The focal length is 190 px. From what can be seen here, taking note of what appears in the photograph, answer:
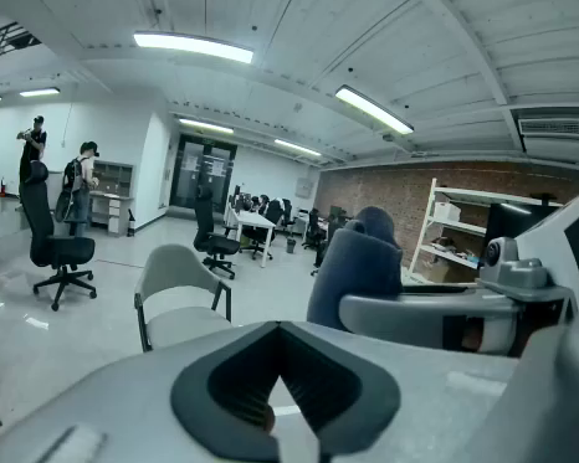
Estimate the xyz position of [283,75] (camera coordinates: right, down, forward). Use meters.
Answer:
(-0.045, -2.144, 2.118)

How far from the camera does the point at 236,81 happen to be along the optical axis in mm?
2397

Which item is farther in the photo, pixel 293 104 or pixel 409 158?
pixel 409 158

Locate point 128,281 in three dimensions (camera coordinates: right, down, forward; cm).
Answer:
(-175.4, 55.8, 161.4)

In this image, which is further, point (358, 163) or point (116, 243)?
point (358, 163)

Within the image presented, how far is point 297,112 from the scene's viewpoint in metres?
3.237

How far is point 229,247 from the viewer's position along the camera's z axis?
2.302 m

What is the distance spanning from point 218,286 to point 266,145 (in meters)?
4.813

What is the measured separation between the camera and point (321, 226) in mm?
4785

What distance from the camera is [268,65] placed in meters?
1.937

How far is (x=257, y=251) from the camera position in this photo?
388.2 centimetres

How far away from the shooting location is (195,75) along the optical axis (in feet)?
7.276

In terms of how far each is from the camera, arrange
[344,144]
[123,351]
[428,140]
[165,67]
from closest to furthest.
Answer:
[123,351] → [165,67] → [428,140] → [344,144]

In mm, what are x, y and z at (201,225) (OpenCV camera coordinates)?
(-1110, -78, 2228)

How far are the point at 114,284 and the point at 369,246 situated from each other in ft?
7.741

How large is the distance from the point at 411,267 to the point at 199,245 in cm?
302.1

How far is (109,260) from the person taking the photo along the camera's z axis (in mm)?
1828

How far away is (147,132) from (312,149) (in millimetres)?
3644

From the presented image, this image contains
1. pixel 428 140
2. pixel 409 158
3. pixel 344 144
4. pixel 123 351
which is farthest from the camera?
pixel 344 144

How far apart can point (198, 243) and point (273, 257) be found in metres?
1.820

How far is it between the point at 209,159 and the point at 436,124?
17.491 feet

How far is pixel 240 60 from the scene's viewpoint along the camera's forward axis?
1402 mm

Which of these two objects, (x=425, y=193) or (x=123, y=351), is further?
(x=425, y=193)
